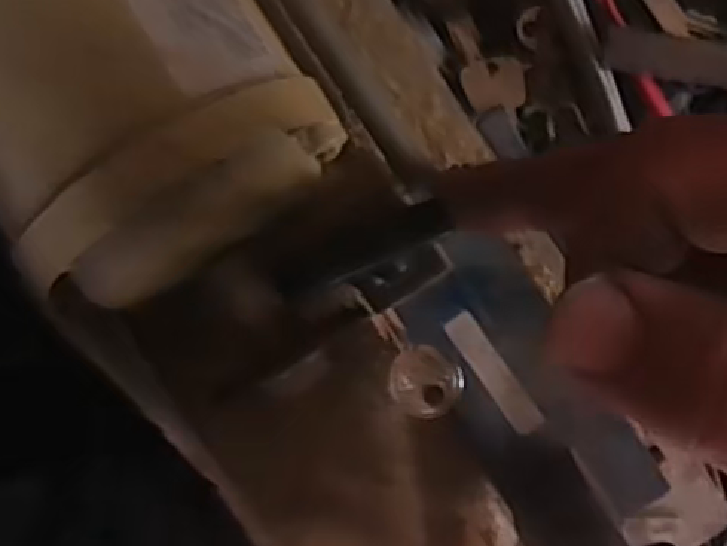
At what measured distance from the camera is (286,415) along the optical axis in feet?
1.125

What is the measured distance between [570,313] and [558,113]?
23.8cm

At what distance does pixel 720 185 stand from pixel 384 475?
0.235m

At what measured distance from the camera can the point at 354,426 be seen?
340 millimetres

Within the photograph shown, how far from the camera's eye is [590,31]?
13.56 inches

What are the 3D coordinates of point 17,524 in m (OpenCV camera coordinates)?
(-0.090, 0.065, 0.231)

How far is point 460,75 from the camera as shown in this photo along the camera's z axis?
1.225 ft

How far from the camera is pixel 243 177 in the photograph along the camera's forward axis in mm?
248

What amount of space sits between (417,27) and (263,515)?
207 mm

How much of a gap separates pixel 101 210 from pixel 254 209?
0.152 ft

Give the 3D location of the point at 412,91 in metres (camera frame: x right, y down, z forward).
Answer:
(0.020, -0.073, 0.346)

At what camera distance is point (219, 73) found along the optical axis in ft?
0.792

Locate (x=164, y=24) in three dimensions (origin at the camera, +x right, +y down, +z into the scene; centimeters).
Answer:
(-5.5, -6.9, 23.9)

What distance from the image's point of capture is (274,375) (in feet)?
0.901

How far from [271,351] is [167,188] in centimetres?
6.8

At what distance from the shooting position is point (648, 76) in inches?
13.38

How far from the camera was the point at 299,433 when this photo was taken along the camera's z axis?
0.343 meters

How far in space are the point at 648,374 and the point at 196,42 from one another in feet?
0.533
